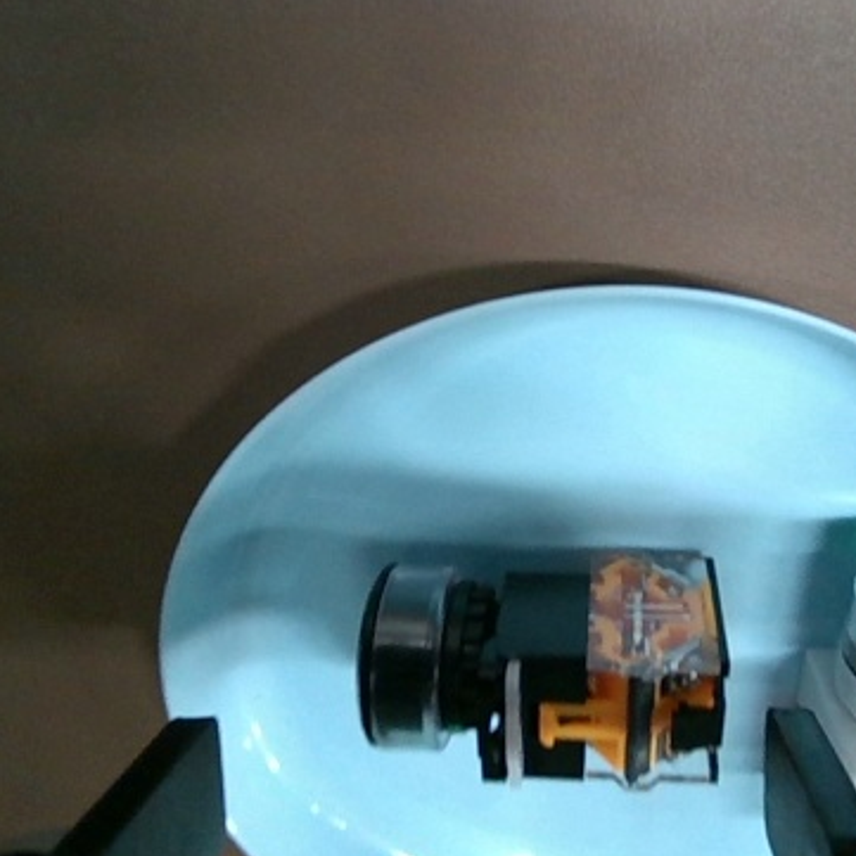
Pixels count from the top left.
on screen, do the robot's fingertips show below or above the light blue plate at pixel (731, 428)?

In the frame, the robot's fingertips are below the light blue plate at pixel (731, 428).

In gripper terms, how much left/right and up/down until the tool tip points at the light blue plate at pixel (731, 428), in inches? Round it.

You'd go 2 in to the right and 2 in up.

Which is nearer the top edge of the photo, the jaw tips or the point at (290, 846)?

The jaw tips are nearer the top of the photo than the point at (290, 846).

